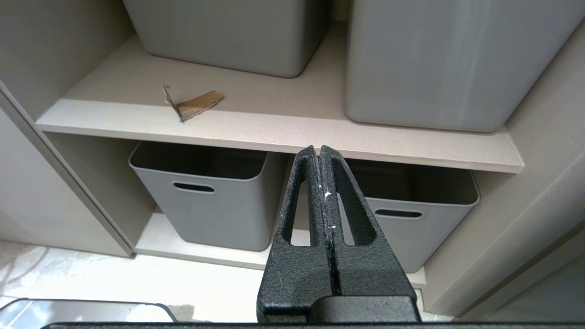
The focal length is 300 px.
1. How far is the point at 215,122 to the point at 23,270 in centimetres? Format: JSON
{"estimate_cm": 69.2}
2. How far is the point at 179,19 to the point at 50,103 in centimetres? Format: JSON
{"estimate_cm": 24.7}
3. How far is the point at 557,79 to the point at 563,289 in centimetres? Format: JSON
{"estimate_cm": 33.1}
4. Given 20 centimeters, is the point at 557,79 nearer the camera than that? Format: JSON
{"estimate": false}
5. Find the depth of the point at 237,229. Report lengths in centimetres. Format: JSON
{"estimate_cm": 65.5}
6. Which one's nearer, the point at 23,270 or the point at 179,19? Format: JSON
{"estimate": "point at 179,19"}
7. At what distance from the camera does the point at 215,122 appear in centimetres? Format: JSON
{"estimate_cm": 45.1}
8. What is the depth value of the point at 50,103 in centimetres? Format: JSON
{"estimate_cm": 46.9}
